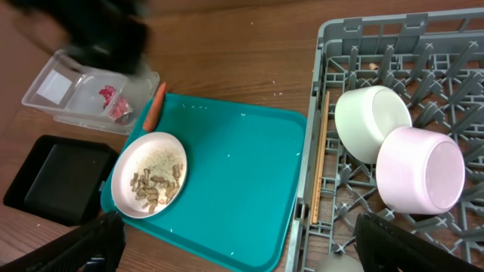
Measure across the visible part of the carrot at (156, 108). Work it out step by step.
Actual size: about 12.6 cm
Opposite edges: (147, 131), (166, 85)
Size in the image = sqrt((166 - 147)^2 + (131 - 85)^2) = 50 px
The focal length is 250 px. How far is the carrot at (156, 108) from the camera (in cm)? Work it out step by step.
Distance = focal length * actual size / size in the image = 250 * 12.6 / 50 = 63.0 cm
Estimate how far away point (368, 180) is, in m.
0.404
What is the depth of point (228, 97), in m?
0.566
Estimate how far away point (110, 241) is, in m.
0.085
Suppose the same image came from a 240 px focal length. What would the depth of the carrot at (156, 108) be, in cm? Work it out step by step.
Distance = focal length * actual size / size in the image = 240 * 12.6 / 50 = 60.5 cm
